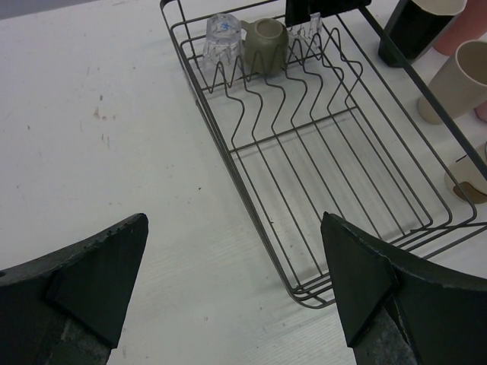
1. If this shot were displayed mirrored, like a selfie preview, is the beige cup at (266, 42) on the right or left of the black mug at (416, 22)?
Right.
2. If I want a cropped picture showing the black mug without the beige cup, should I cut from the left or right side?
Left.
